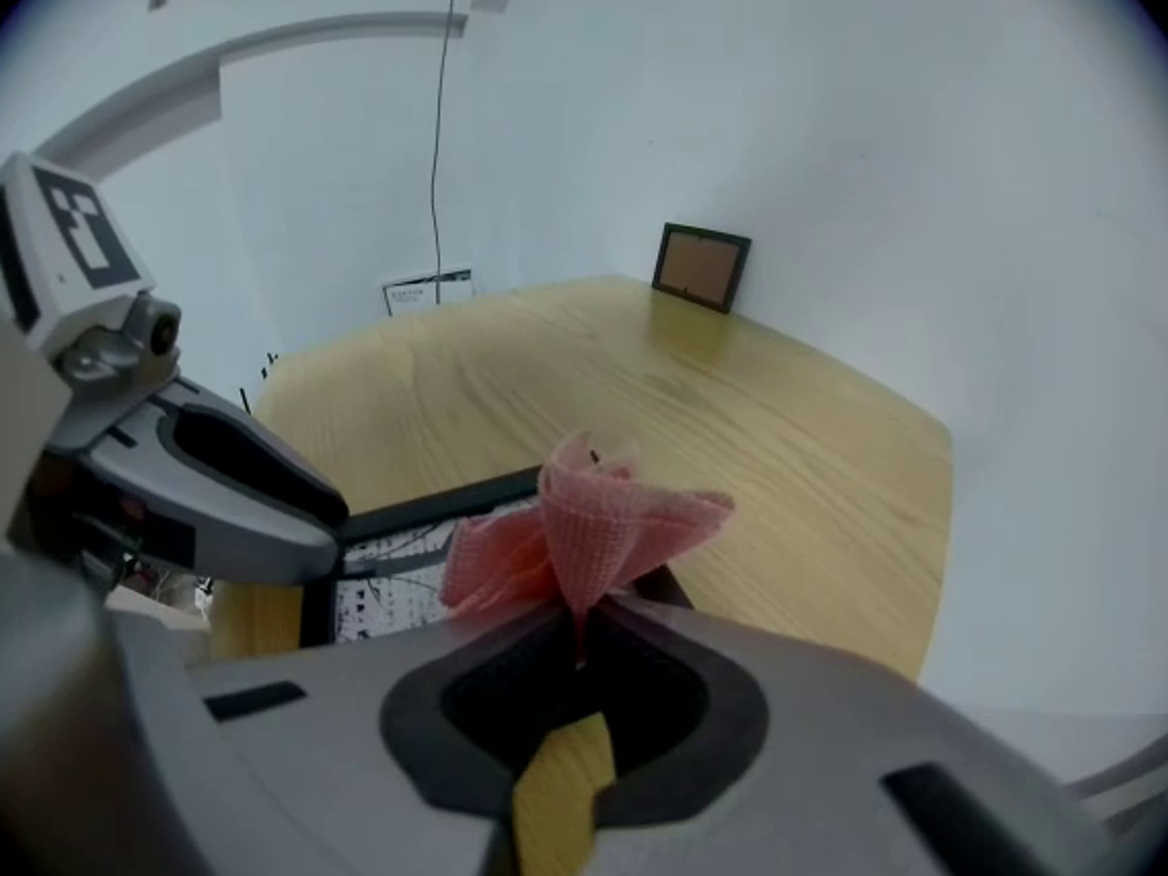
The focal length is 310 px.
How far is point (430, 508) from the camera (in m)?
0.14
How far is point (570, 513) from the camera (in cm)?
9.6
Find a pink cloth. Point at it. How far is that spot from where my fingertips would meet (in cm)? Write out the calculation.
Where the fingertips would meet: pixel (560, 589), depth: about 10.7 cm
Pink cloth: pixel (599, 529), depth: about 9.6 cm
Ahead = object depth - fingertip depth = 9.6 - 10.7 = -1.1 cm
Right of the fingertips: about 1.3 cm
Down from the fingertips: about -2.6 cm
Total distance = sqrt(ahead^2 + right^2 + down^2) = sqrt((-1.1)^2 + 1.3^2 + (-2.6)^2) = 3.1 cm
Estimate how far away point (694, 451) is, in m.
0.19
